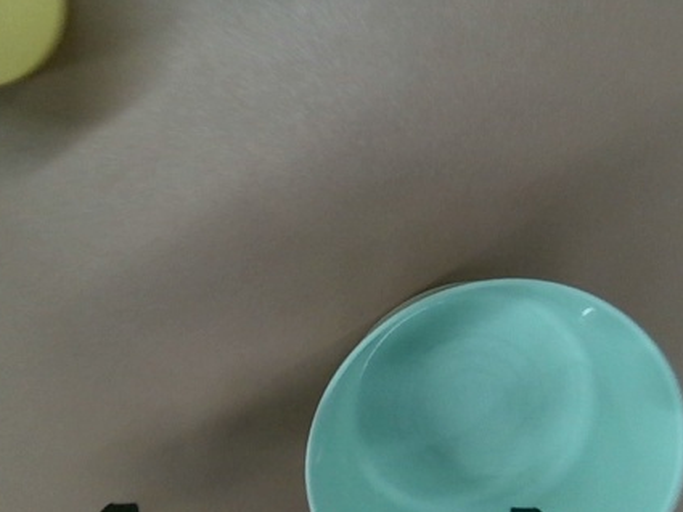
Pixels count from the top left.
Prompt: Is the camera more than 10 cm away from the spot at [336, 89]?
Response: Yes

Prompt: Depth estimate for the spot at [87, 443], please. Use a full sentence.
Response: Measured from the camera, the spot at [87, 443] is 22.7 cm away.

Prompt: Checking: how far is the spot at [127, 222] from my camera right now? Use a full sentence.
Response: The spot at [127, 222] appears at a camera distance of 21.2 cm.

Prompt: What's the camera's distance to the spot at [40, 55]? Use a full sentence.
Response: The range from the camera to the spot at [40, 55] is 19.2 cm.

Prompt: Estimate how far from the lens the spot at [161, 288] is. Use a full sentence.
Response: The distance from the camera to the spot at [161, 288] is 21.6 cm.

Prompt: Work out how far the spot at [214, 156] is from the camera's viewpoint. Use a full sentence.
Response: The distance from the camera to the spot at [214, 156] is 20.9 cm.

